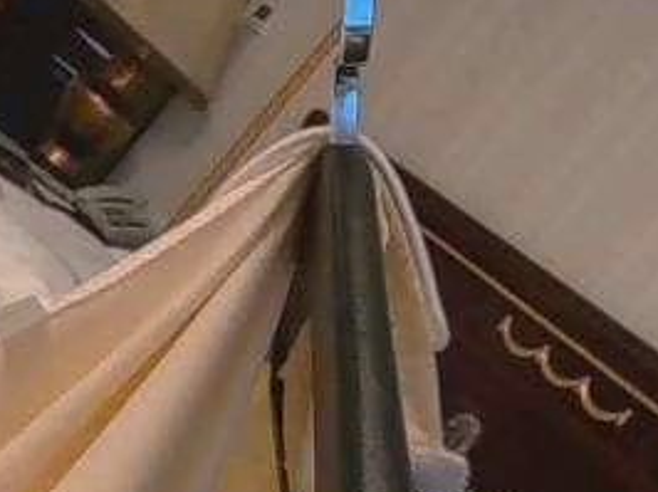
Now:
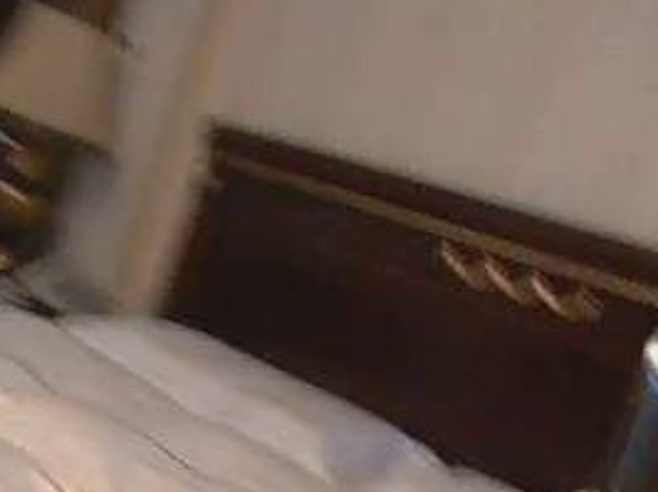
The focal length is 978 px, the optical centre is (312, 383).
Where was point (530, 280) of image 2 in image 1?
[577, 377]
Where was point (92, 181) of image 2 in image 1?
[181, 127]
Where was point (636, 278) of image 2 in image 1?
out of view
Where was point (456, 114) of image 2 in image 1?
[560, 193]
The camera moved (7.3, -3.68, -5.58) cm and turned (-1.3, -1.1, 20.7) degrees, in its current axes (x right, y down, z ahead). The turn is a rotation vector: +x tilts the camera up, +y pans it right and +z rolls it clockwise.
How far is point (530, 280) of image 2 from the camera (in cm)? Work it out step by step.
Same point in image 1: (577, 377)
Lens distortion: small
Without the rotation = (577, 377) rotated by (1.3, 1.1, -20.7) degrees = (574, 258)
Disparity in x = 574 - 530 = 44 px
Pixels from centre = 574 - 312 = 262 px
Depth = (focal length · move right - pixels from centre · move ahead) / disparity = (978 · 7.3 - 262 · (-5.58)) / 44 = (7139.4 - (-1461.96)) / 44 = 8601.36 / 44 = 195.5 cm
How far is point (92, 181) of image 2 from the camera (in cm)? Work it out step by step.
Same point in image 1: (181, 127)
Lens distortion: small
Without the rotation = (181, 127) rotated by (1.3, 1.1, -20.7) degrees = (113, 164)
Disparity in x = 113 - 92 = 21 px
Pixels from centre = 113 - 312 = -199 px
Depth = (focal length · move right - pixels from centre · move ahead) / disparity = (978 · 7.3 - (-199) · (-5.58)) / 21 = (7139.4 - 1110.42) / 21 = 6028.98 / 21 = 287.1 cm
